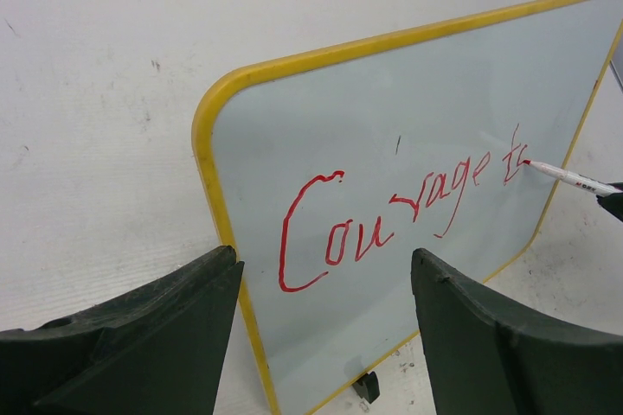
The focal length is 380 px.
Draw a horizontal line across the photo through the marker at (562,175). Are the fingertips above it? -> no
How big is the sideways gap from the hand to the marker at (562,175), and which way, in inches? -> right by 7.5
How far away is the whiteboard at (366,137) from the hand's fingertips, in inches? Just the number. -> 2.6
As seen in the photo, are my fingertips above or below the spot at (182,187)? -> below
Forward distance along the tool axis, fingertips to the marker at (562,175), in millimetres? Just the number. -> 137
